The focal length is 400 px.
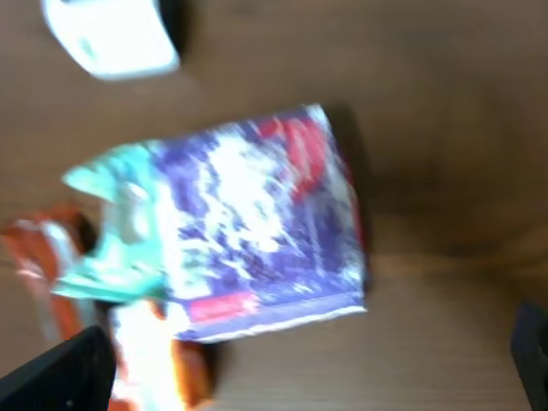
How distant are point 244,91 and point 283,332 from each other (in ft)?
0.634

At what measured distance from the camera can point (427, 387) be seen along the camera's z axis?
0.783 ft

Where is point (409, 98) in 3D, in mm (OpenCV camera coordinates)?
(104, -82, 297)

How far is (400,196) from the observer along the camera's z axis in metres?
0.277

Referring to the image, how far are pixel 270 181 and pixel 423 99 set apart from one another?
0.146 m

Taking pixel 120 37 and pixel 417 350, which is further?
pixel 120 37

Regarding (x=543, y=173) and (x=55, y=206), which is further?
(x=55, y=206)

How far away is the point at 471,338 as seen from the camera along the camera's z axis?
24.1cm

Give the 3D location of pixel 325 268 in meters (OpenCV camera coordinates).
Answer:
(0.029, 0.035, 0.217)

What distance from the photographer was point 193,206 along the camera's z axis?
0.244 meters

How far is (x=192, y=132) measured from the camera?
32.9 cm

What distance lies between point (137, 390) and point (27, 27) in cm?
36.8

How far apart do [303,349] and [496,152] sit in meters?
0.192

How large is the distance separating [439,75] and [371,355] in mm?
213

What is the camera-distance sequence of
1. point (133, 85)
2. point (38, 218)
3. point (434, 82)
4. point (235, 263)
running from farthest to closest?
point (133, 85) > point (38, 218) > point (434, 82) > point (235, 263)

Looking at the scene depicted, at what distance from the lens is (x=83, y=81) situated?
0.368 meters

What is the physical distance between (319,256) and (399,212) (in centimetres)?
8.6

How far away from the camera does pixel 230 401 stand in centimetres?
26.1

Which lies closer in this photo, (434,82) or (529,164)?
(529,164)

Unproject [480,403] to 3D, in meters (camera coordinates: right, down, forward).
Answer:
(0.125, 0.120, 0.230)

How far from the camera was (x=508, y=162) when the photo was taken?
26.8 cm

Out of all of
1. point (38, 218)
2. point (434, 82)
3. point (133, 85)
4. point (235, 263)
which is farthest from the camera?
point (133, 85)

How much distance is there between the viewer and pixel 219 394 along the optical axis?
26.4cm
